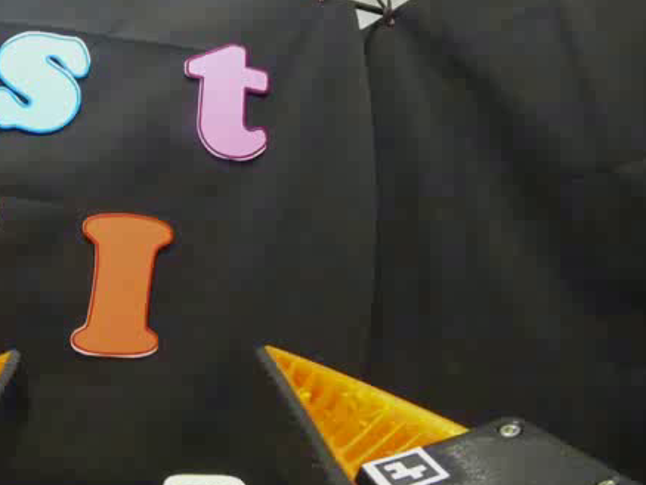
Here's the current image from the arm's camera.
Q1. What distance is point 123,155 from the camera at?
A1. Depth: 699 millimetres.

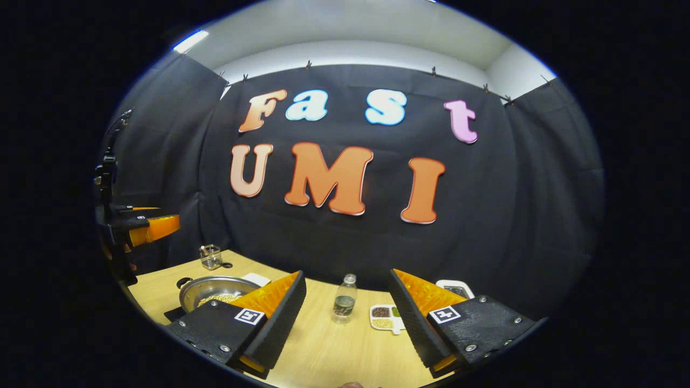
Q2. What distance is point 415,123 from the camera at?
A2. Depth: 602 millimetres.

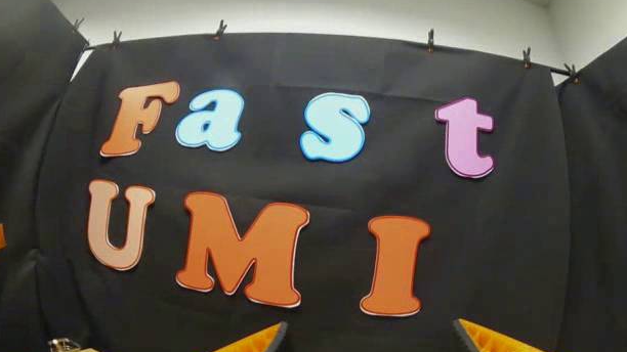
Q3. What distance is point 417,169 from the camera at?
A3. Depth: 756 millimetres.

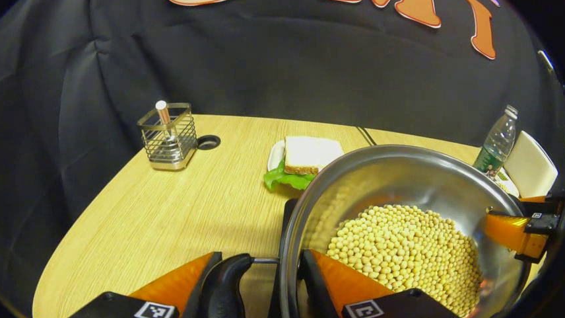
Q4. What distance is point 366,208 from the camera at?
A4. Depth: 208 millimetres.

